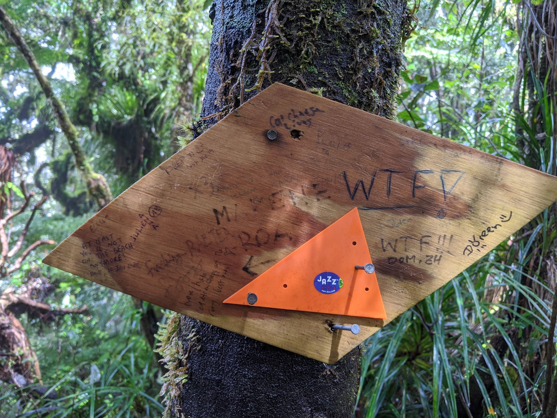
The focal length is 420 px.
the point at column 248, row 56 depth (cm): 40
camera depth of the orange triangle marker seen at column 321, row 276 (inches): 15
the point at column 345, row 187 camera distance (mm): 376
